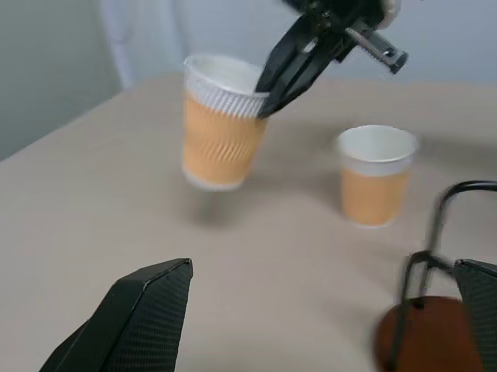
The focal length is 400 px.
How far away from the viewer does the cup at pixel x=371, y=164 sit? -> 33.8 cm.
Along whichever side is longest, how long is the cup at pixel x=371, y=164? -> 9.5 cm.
